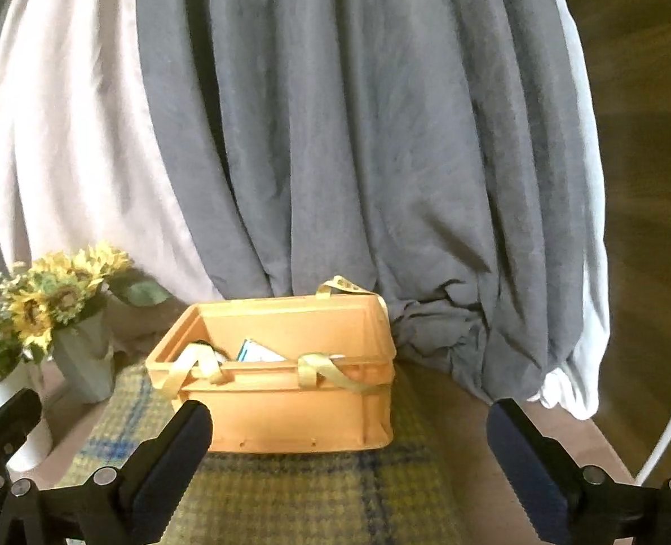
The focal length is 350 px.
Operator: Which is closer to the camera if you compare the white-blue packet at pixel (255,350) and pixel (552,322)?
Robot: Pixel (552,322) is the nearer one.
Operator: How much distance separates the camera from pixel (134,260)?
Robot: Looks like 57.3 cm.
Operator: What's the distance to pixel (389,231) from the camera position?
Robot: Estimated at 56.0 cm.
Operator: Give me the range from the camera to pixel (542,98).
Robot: The camera is 32.9 cm from pixel (542,98).
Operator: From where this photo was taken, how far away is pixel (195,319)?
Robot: 50.0 cm, roughly.
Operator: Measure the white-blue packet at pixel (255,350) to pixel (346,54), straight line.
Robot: That's roughly 47.6 cm.
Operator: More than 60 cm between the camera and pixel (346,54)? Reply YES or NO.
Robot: NO
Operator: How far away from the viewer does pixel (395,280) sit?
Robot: Its depth is about 60.6 cm.
